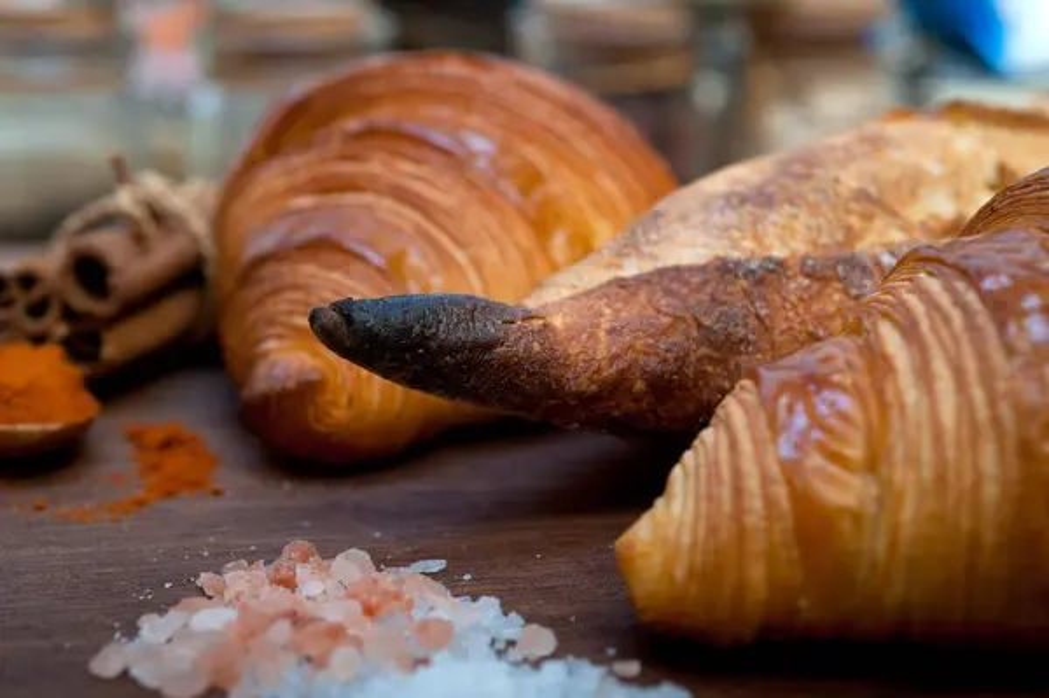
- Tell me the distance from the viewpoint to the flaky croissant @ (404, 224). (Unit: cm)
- I'd say 47.9cm.
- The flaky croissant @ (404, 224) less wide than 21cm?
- yes
